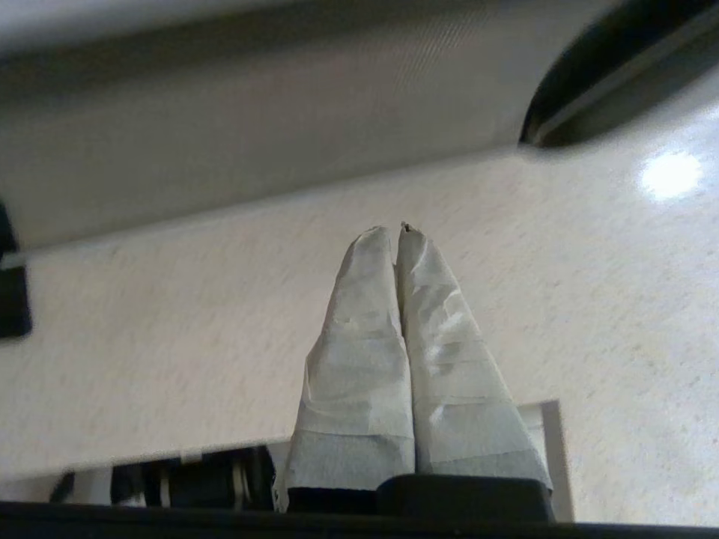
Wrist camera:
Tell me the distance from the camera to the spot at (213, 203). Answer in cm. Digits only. 33
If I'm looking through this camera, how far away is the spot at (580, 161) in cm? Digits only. 38
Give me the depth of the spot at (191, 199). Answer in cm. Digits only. 32
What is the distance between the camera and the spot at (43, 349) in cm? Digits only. 33
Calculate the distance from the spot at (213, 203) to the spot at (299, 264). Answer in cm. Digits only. 7
